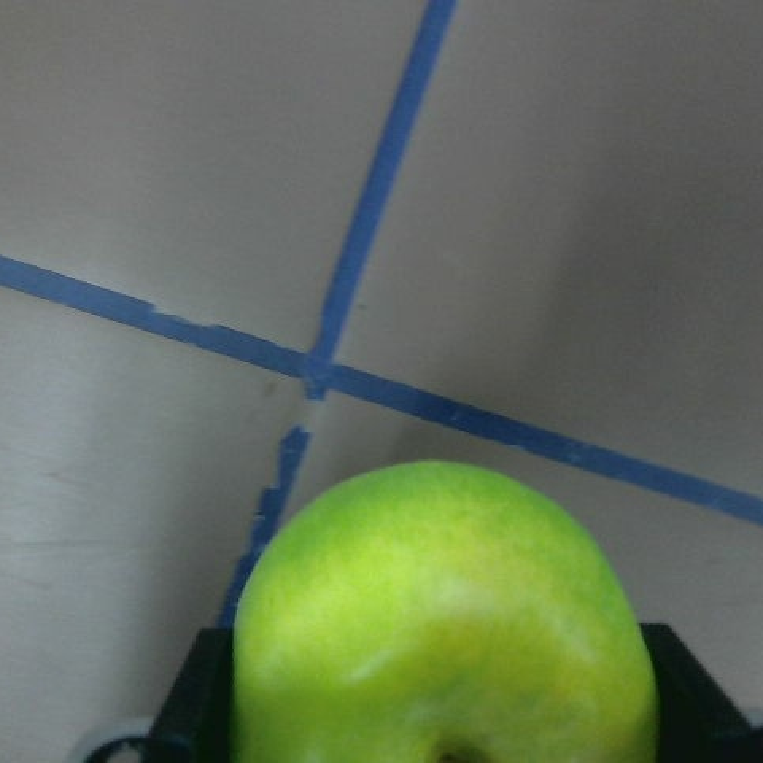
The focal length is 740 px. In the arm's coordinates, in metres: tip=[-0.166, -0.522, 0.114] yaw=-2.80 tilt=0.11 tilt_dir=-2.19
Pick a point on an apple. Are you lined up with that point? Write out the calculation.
Apple: at (433, 615)
Where the gripper would land: (428, 648)
Offset right in the picture ≈ -0.006 m
Offset up in the picture ≈ 0.023 m
Picture right, in the arm's axes = (cos(yaw), sin(yaw)) = (cos(-2.80), sin(-2.80)) = (-0.942, -0.335)
Picture up, in the arm's axes = (-sin(yaw), cos(yaw)) = (0.335, -0.942)
Move = offset right × picture right + offset up × picture up = -0.006 × (-0.942, -0.335) + 0.023 × (0.335, -0.942) = (0.013, -0.020) m
Target = tip + move = (-0.166, -0.522) + (0.013, -0.020) = (-0.153, -0.542) m
Distance to move = √(0.013² + (-0.020)²) = 0.024 m
Lined up (within 0.02 m)? 0.024 ≥ 0.02, so no
